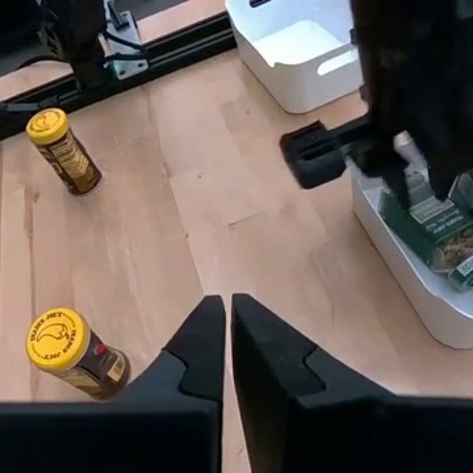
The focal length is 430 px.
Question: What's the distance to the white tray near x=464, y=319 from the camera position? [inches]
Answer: 11.8 inches

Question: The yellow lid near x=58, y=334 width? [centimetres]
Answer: 4.7 centimetres

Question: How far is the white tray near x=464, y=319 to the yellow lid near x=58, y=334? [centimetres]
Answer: 29.8 centimetres

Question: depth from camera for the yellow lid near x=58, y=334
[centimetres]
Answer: 32.7 centimetres

